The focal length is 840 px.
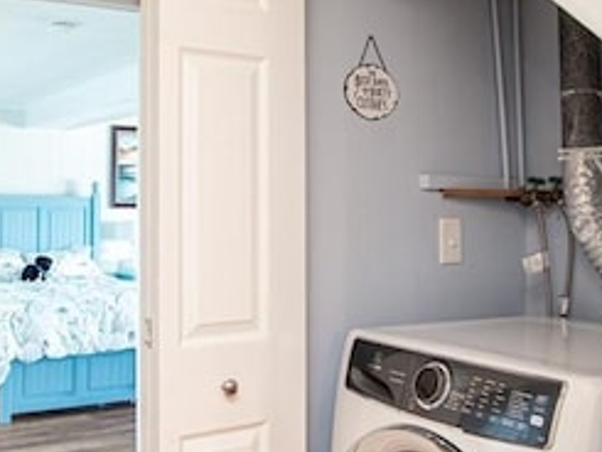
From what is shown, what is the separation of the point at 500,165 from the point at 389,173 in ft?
1.41

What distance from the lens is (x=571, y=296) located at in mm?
2450

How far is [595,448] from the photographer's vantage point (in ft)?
4.60

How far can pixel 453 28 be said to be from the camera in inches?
96.3

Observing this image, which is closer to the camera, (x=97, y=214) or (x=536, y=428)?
(x=536, y=428)

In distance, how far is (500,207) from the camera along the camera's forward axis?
251 cm

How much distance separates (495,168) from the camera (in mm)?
2519

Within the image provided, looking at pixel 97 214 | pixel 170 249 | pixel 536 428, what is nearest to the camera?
pixel 536 428

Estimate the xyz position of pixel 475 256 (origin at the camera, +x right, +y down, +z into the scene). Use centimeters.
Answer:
(49, 9, 245)

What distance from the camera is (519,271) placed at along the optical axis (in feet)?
8.34

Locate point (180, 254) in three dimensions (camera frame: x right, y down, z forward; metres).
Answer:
(-0.26, 0.06, 1.78)

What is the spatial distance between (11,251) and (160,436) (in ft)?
19.7

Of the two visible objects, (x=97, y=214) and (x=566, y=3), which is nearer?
(x=566, y=3)

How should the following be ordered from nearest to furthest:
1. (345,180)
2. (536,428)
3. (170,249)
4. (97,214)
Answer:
(536,428)
(170,249)
(345,180)
(97,214)

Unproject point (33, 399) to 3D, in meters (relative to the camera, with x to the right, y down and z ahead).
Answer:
(-1.74, 1.12, 5.26)

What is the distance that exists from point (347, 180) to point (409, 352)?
56cm

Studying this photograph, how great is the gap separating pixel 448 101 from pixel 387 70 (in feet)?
0.76

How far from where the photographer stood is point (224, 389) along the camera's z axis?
184cm

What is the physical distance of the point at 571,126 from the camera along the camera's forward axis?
2.23 m

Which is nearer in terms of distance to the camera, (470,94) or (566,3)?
(566,3)

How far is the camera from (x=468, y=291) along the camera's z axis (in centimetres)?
243

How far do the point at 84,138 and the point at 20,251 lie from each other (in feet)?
4.68

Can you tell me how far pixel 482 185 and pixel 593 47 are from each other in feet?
1.49
